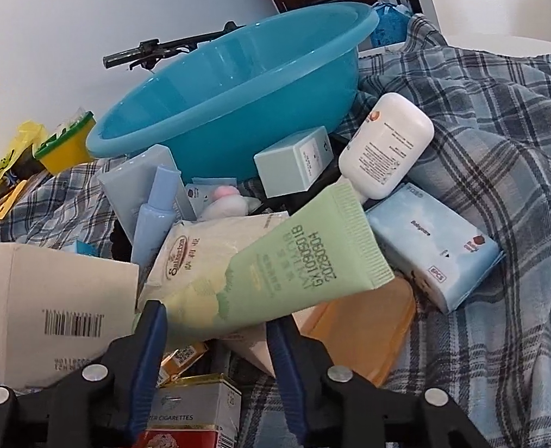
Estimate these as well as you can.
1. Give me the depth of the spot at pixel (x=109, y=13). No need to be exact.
107cm
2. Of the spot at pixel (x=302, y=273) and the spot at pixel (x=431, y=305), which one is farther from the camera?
the spot at pixel (x=431, y=305)
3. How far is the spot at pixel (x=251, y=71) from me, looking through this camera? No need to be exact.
45cm
